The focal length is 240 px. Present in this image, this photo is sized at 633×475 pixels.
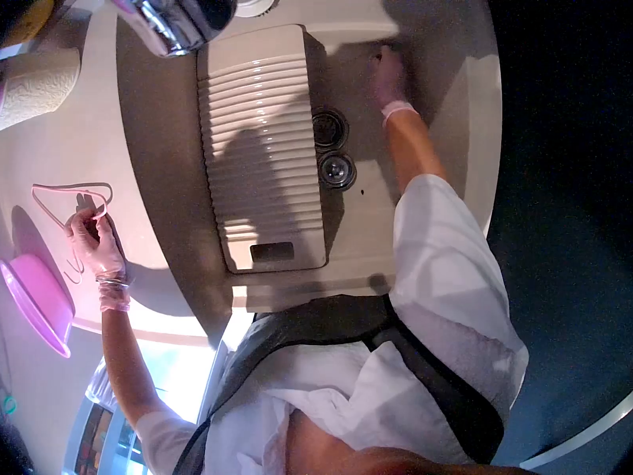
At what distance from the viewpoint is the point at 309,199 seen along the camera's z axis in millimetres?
405

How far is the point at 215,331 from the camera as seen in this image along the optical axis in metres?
0.383

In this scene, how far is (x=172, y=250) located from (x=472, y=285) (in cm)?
34.3

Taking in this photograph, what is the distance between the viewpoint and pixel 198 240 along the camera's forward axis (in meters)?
0.356

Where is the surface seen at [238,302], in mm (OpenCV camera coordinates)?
(-151, 125, 443)

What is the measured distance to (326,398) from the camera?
15.6cm

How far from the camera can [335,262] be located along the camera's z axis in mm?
470

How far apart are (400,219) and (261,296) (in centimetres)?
30.5

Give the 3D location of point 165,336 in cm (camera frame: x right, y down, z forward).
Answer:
(-26.8, 17.3, 34.3)

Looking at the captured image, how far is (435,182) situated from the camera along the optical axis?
0.770 ft

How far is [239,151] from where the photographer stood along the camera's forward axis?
0.380 meters

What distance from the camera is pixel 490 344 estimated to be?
0.125m

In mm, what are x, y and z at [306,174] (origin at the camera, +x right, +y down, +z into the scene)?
(-16, -103, 391)

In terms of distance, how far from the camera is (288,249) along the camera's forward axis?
0.434m
